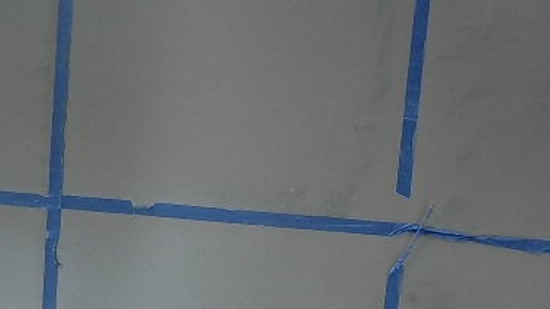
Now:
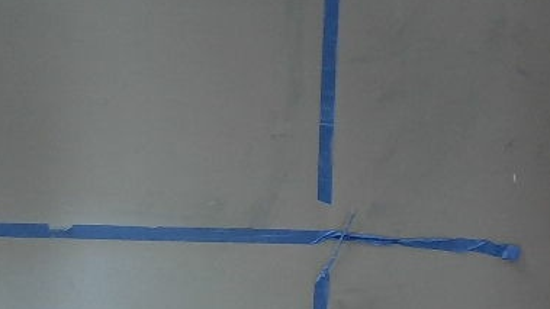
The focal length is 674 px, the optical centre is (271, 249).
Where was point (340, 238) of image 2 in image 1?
[416, 232]
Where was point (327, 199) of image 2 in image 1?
[406, 192]
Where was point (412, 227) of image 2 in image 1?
[488, 224]
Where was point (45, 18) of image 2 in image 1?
[143, 0]
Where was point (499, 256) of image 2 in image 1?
out of view
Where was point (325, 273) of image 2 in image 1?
[399, 265]
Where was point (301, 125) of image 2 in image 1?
[385, 118]
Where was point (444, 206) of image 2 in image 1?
[521, 206]
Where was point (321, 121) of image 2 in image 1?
[405, 115]
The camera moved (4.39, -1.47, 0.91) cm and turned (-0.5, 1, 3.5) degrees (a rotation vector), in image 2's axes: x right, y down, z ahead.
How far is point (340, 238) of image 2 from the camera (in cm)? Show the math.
In image 1: (416, 232)
Lens distortion: small
With the camera's turn undone = (416, 232) rotated by (0.5, -1, -3.5) degrees = (402, 218)
Shift in x = 402 - 340 = 62 px
Pixels from centre = 402 - 271 = 131 px
Depth = (focal length × move right - pixels from centre × move ahead) / shift = (674 × 4.39 - 131 × 0.91) / 62 = (2958.86 - 119.21) / 62 = 2839.65 / 62 = 45.8 cm
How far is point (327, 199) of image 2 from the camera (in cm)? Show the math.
In image 1: (406, 192)
Lens distortion: small
With the camera's turn undone = (406, 192) rotated by (0.5, -1, -3.5) degrees = (390, 179)
Shift in x = 390 - 327 = 63 px
Pixels from centre = 390 - 271 = 119 px
Depth = (focal length × move right - pixels from centre × move ahead) / shift = (674 × 4.39 - 119 × 0.91) / 63 = (2958.86 - 108.29) / 63 = 2850.57 / 63 = 45.2 cm
